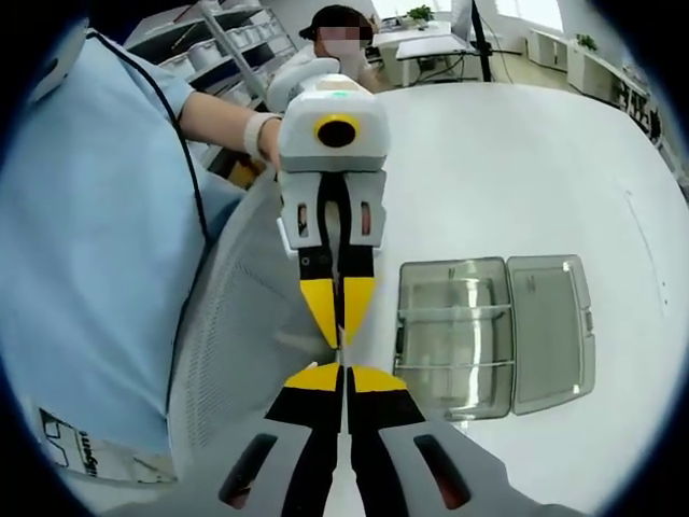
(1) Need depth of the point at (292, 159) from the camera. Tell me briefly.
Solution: The point at (292, 159) has a depth from the camera of 14.0 centimetres.
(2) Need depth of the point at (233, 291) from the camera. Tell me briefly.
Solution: The point at (233, 291) has a depth from the camera of 23.4 centimetres.
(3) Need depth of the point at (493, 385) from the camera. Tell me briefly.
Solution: The point at (493, 385) has a depth from the camera of 17.7 centimetres.
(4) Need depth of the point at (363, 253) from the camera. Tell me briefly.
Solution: The point at (363, 253) has a depth from the camera of 15.0 centimetres.
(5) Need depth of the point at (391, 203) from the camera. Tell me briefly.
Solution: The point at (391, 203) has a depth from the camera of 33.9 centimetres.
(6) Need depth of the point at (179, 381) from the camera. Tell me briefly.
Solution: The point at (179, 381) has a depth from the camera of 16.0 centimetres.
